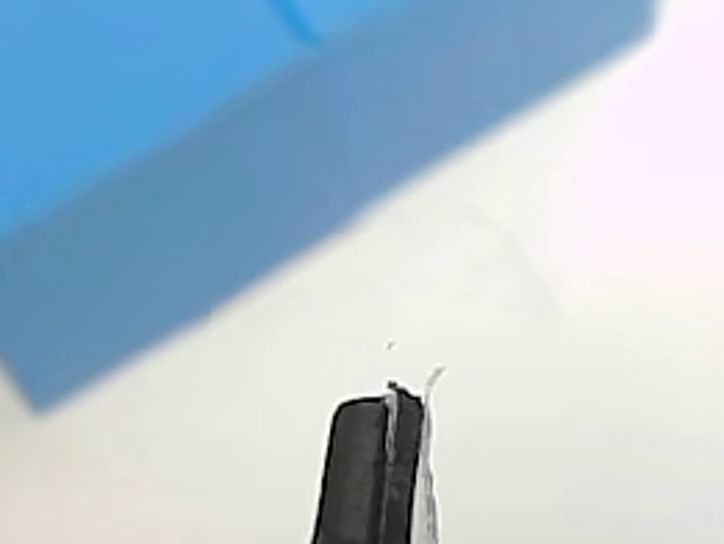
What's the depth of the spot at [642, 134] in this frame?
10.1 inches

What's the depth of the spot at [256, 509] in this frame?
9.6 inches

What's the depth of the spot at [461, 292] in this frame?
9.9 inches

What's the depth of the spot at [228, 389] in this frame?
9.8 inches

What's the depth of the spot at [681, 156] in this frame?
10.1 inches

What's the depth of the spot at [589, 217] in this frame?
10.0 inches

